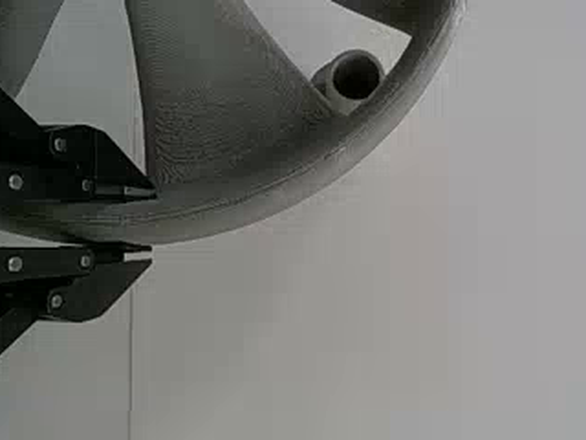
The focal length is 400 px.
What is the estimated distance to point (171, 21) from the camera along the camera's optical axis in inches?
6.10

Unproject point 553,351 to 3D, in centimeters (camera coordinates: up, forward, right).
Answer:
(-11.7, 33.7, 23.2)

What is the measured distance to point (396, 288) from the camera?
35.1 cm

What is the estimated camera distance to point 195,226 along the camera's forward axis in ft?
0.445

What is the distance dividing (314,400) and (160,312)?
0.519 feet

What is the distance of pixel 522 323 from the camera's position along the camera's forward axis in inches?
13.43

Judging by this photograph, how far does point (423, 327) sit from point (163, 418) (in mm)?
244

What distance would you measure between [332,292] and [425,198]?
12.0cm

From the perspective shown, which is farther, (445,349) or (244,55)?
(445,349)

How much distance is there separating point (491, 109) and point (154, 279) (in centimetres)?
34.9

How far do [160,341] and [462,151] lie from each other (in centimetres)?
32.5

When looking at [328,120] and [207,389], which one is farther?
[207,389]

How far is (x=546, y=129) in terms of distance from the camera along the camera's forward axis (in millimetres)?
356

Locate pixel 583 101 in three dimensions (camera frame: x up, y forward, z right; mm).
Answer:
(111, 357, 273)

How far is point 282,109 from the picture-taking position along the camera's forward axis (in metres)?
0.159

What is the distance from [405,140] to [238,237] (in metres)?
0.178

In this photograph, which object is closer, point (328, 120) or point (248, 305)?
point (328, 120)

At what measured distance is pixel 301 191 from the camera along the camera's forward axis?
0.140m

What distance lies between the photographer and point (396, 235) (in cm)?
35.5

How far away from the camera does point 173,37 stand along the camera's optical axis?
0.511 ft

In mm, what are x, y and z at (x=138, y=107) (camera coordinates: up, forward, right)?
(106, 380, -146)
